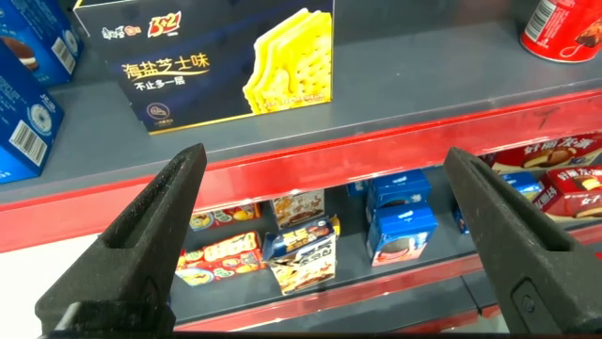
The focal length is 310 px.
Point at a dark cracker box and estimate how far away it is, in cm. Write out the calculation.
Location: (225, 61)
Endpoints: (108, 67), (332, 67)
Size in pixels = 332 - 108 = 224 px
Actual size: about 15.8 cm
Distance from the camera = focal length * actual size / size in pixels = 310 * 15.8 / 224 = 21.9 cm
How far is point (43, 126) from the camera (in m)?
0.244
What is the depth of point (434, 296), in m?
0.918
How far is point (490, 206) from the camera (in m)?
0.095
